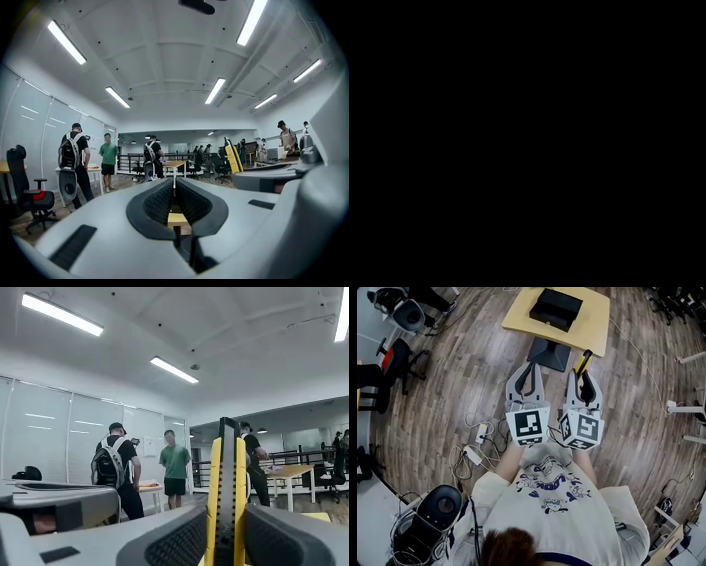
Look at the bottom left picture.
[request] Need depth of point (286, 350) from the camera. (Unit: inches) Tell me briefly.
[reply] The distance from the camera to point (286, 350) is 118.6 in.
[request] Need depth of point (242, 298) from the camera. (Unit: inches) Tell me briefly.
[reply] The distance from the camera to point (242, 298) is 83.6 in.
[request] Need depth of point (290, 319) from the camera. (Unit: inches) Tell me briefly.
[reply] The distance from the camera to point (290, 319) is 84.9 in.
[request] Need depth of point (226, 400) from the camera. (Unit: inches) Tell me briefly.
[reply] The distance from the camera to point (226, 400) is 165.9 in.
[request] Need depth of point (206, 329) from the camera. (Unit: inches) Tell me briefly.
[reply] The distance from the camera to point (206, 329) is 118.6 in.
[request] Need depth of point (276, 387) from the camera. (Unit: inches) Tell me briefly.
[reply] The distance from the camera to point (276, 387) is 125.8 in.
